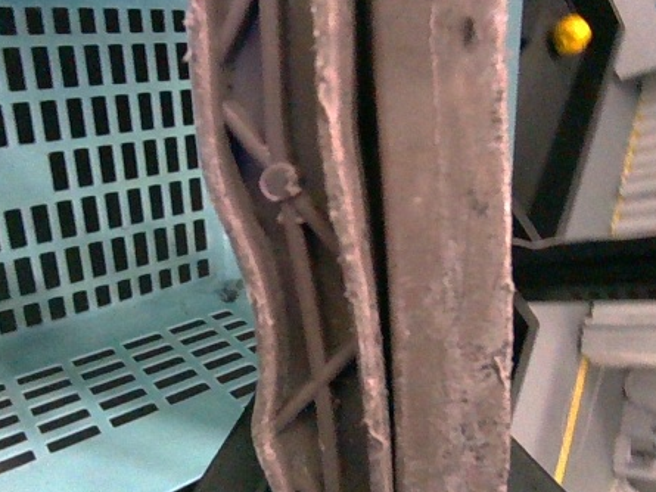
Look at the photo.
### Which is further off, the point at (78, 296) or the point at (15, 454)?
The point at (78, 296).

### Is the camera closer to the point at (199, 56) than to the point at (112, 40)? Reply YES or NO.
YES.

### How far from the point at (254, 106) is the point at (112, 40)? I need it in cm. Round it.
27 cm.

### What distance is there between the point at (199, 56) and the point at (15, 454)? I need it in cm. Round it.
24 cm.

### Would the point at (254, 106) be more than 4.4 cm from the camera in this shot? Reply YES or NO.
YES.

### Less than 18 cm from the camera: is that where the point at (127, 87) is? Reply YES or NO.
NO.

